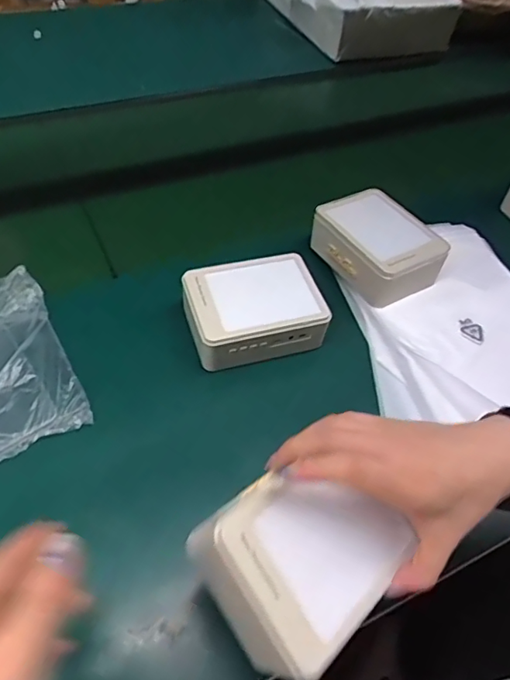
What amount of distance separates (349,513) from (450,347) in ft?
0.965

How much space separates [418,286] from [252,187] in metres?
0.339

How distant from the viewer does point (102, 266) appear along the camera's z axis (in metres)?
0.648

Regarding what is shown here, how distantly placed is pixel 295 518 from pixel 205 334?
226 millimetres

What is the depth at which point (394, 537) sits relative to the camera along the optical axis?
346mm

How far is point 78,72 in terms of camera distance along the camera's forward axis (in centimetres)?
106.9

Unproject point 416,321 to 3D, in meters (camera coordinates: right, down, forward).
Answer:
(0.186, -0.022, 0.601)

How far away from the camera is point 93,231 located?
26.58 inches

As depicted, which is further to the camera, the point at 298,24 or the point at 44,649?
the point at 298,24

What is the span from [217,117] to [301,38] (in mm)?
333

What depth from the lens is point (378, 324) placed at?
591 mm

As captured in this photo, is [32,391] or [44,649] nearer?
[44,649]

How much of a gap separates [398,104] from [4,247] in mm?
871

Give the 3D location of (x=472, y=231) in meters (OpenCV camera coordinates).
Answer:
(0.296, -0.148, 0.710)

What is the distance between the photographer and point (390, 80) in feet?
3.430

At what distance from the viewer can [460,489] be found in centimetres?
33.1

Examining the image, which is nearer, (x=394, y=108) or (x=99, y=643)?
(x=99, y=643)

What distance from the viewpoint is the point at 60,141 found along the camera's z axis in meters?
0.792

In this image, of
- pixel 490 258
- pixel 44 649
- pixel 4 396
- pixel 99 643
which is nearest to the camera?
pixel 44 649

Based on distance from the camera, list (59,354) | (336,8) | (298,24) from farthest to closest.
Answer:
(298,24), (336,8), (59,354)

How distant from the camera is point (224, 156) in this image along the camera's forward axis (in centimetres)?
81.7

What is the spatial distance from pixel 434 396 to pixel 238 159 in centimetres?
49.0

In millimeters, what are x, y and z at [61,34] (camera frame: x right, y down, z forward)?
(-380, -600, 1026)
